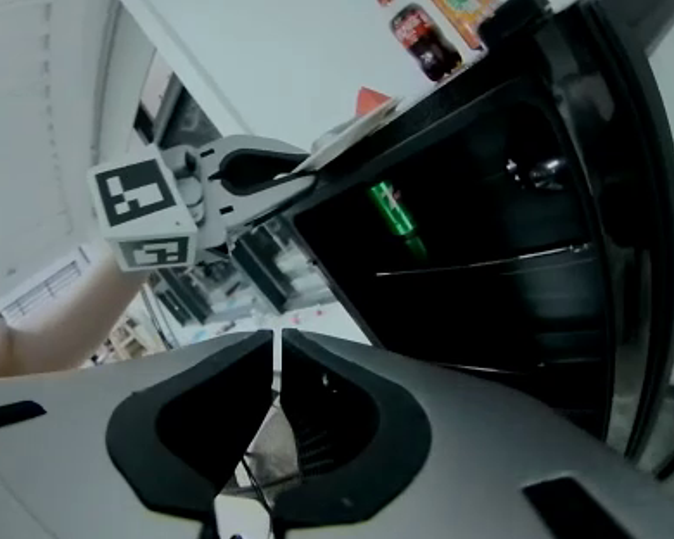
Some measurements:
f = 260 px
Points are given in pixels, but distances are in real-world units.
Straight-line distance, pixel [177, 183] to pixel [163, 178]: 1.8 cm.
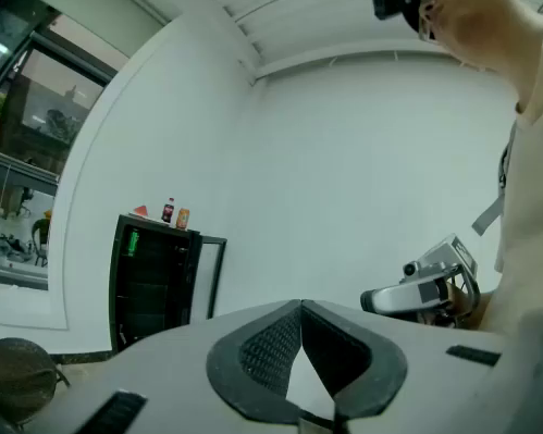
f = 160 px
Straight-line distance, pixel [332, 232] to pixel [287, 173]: 50.6 cm.
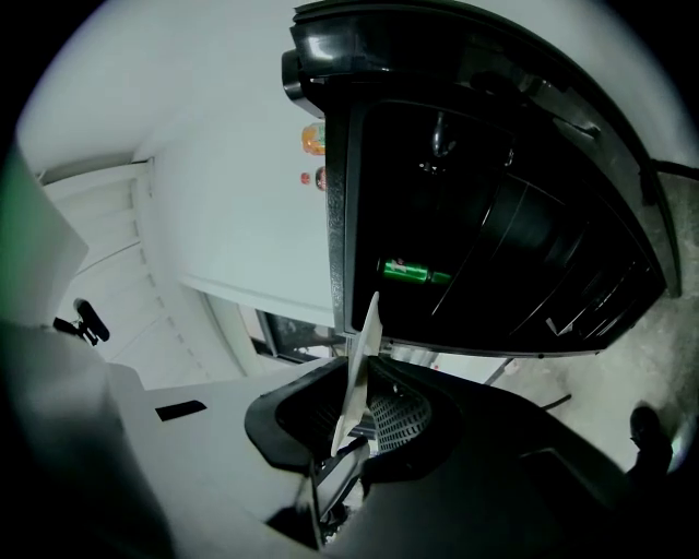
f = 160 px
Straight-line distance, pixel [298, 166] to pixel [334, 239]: 48.2 cm.
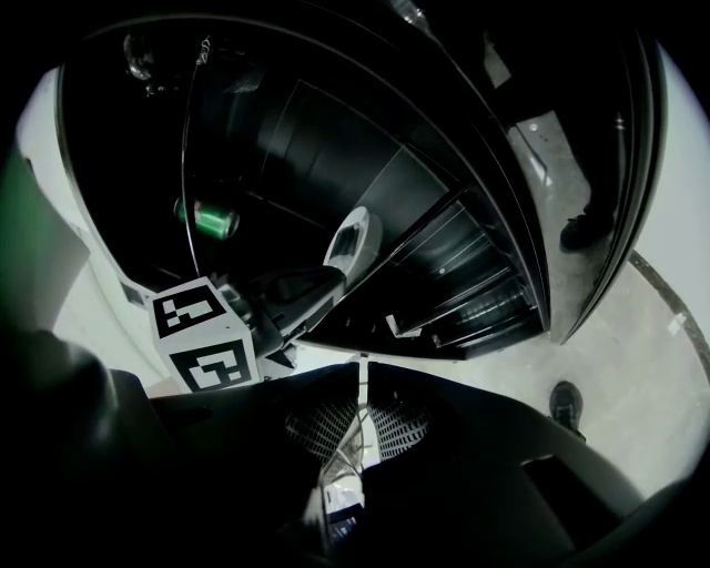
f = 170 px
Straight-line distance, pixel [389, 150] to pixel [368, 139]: 4.7 cm.
